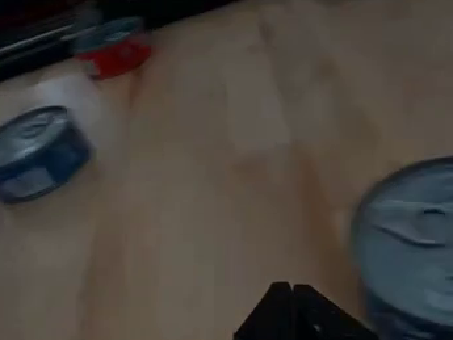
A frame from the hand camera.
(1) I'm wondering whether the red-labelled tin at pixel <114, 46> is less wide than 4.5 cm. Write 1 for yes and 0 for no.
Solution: 0
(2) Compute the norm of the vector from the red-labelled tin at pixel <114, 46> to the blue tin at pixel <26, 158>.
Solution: Close to 20.5 cm.
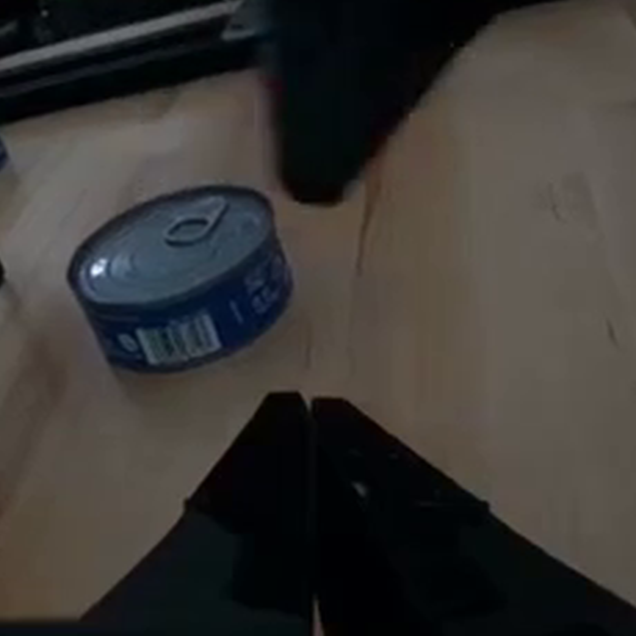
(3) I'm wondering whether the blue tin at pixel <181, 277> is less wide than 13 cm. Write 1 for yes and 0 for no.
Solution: 1
